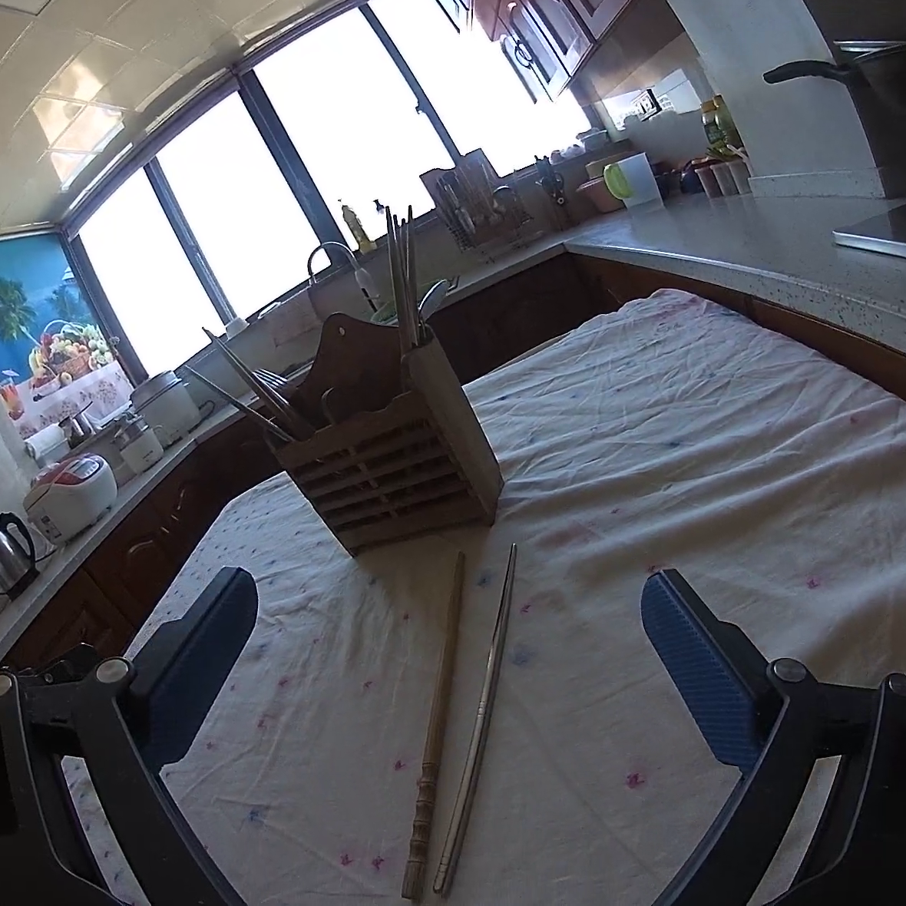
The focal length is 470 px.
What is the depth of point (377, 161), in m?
1.835
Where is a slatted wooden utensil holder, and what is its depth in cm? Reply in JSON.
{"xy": [404, 464], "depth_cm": 34.3}
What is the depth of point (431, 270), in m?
1.817
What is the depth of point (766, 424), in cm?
26.8
